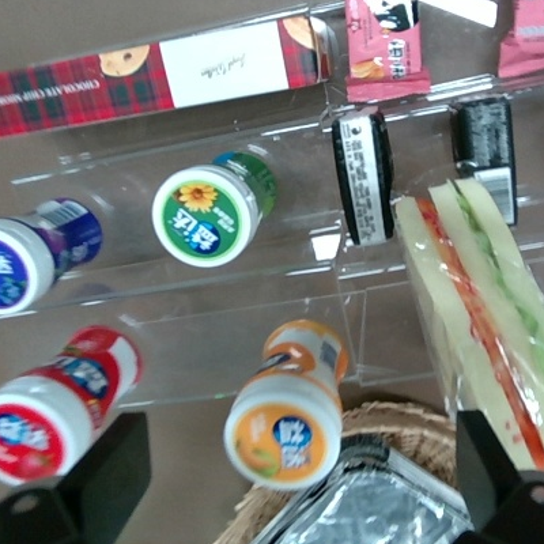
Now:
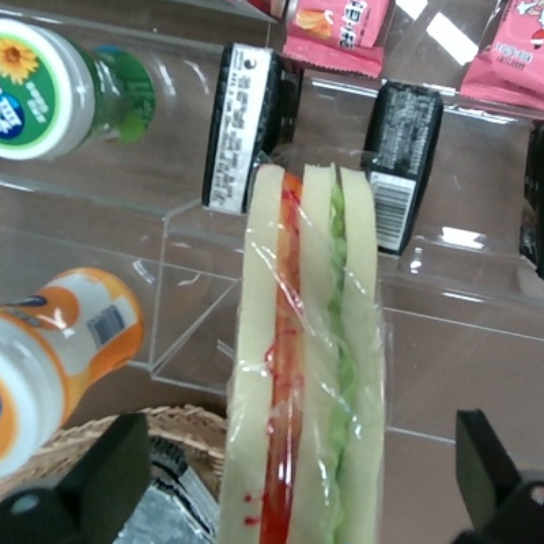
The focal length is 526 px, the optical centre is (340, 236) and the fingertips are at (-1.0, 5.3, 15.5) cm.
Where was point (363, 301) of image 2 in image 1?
[517, 270]
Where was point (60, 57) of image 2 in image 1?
[230, 182]
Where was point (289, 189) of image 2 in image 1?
[426, 211]
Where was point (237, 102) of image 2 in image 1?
[356, 161]
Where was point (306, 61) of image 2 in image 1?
[368, 101]
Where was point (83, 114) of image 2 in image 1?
[254, 214]
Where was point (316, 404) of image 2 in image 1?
[520, 350]
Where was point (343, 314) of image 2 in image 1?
[508, 284]
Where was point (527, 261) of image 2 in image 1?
out of view
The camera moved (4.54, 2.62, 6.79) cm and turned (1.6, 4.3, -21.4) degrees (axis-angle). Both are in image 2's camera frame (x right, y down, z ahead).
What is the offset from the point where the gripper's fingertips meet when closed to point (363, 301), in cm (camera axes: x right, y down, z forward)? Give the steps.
Match in image 1: (517, 270)
Lens distortion: small
With the camera's turn undone = (517, 270) rotated by (-1.6, -4.3, 21.4) degrees = (449, 338)
Disparity in x = 449 - 363 = 86 px
Pixels from centre = 449 - 340 = 109 px
Depth = (focal length × move right - pixels from centre × move ahead) / disparity = (526 × 4.54 - 109 × 6.79) / 86 = (2388.04 - 740.11) / 86 = 1647.93 / 86 = 19.2 cm
Right of the camera = (x - centre x) × depth / focal length = (363 - 340) × 19.2 / 526 = 0.8 cm
Down from the camera = (y - centre y) × depth / focal length = (301 - 236) × 19.2 / 526 = 2.4 cm
From the fingertips = (right, down, depth) - fingertips = (0.8, 2.4, 19.2) - (-1.0, 5.3, 15.5) = (1.8, -2.9, 3.7) cm
Would the fingertips close on that exact spot? no
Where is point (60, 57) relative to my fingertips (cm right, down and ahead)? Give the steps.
Match in image 1: (230, 182)
Lens distortion: small
With the camera's turn undone = (230, 182) rotated by (-1.6, -4.3, 21.4) degrees = (215, 151)
Disparity in x = 215 - 60 = 155 px
Pixels from centre = 215 - 340 = -125 px
Depth = (focal length × move right - pixels from centre × move ahead) / disparity = (526 × 4.54 - (-125) × 6.79) / 155 = (2388.04 - (-848.75)) / 155 = 3236.79 / 155 = 20.9 cm
Right of the camera ≈ -11.3 cm
Down from the camera ≈ -7.2 cm
From the fingertips = (right, down, depth) - fingertips = (-11.3, -7.2, 20.9) - (-1.0, 5.3, 15.5) = (-10.3, -12.5, 5.4) cm
Would the fingertips close on that exact spot? no
